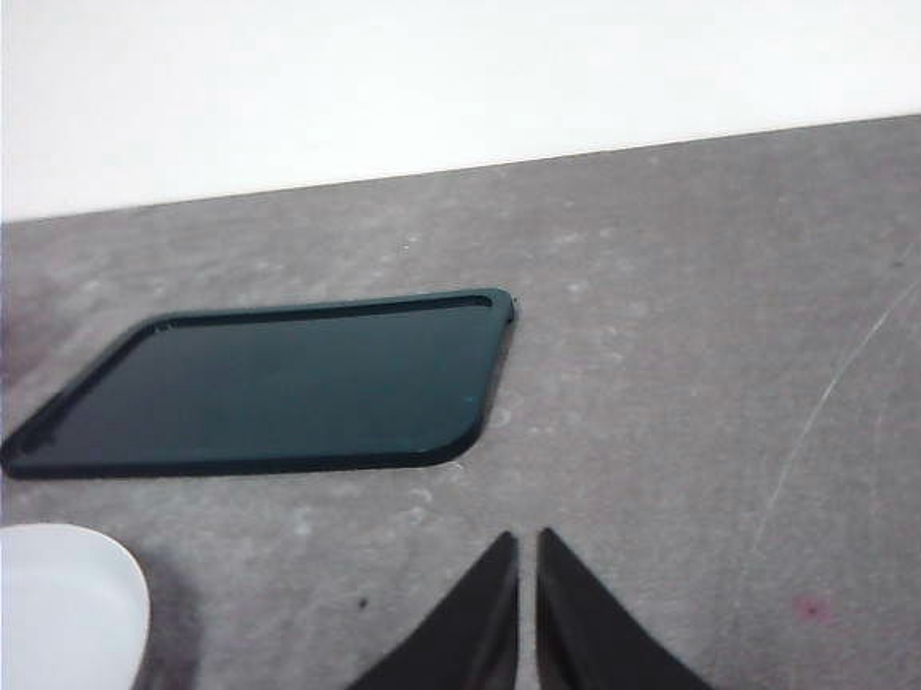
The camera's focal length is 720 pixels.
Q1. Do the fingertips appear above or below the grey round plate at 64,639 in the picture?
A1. above

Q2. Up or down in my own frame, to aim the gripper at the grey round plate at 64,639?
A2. down

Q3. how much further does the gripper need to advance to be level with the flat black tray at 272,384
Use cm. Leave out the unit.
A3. 28.0

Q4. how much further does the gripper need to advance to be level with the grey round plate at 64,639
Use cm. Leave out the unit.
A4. 11.6

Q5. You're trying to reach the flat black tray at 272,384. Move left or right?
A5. left

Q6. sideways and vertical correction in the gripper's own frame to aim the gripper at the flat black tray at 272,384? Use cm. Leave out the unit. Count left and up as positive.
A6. 14.4, -7.9

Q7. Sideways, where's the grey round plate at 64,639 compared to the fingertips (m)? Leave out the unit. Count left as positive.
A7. 0.175

